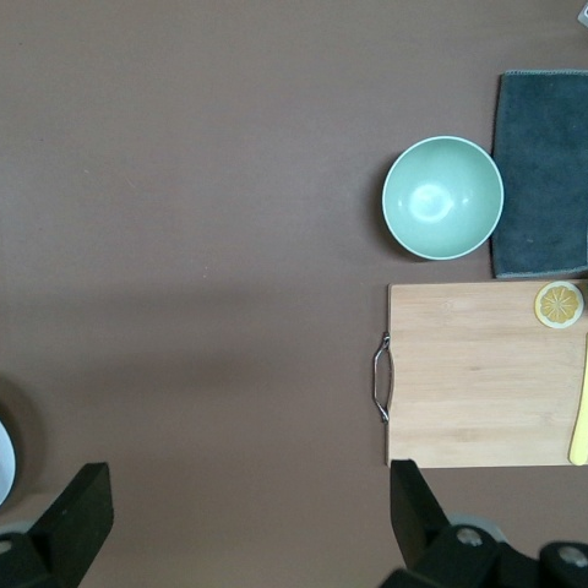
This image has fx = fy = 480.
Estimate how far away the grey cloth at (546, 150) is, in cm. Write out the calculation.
Physical size ≈ 23.7 cm
Opposite edges: (539, 274), (551, 71)
Size in the image = √((551 − 539)² + (274 − 71)²) = 203 px
Depth = focal length × physical size / size in the image = 480 × 23.7 / 203 = 56.0 cm
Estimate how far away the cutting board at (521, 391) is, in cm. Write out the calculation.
Physical size ≈ 23.6 cm
Opposite edges: (521, 281), (521, 464)
Size in the image = 464 − 281 = 183 px
Depth = focal length × physical size / size in the image = 480 × 23.6 / 183 = 61.9 cm
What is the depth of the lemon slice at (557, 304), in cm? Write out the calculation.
Physical size ≈ 6.0 cm
Opposite edges: (534, 304), (583, 304)
Size in the image = 583 − 534 = 49 px
Depth = focal length × physical size / size in the image = 480 × 6.0 / 49 = 58.8 cm
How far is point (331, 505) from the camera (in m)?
0.619
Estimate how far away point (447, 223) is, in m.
0.559
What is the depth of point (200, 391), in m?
0.600
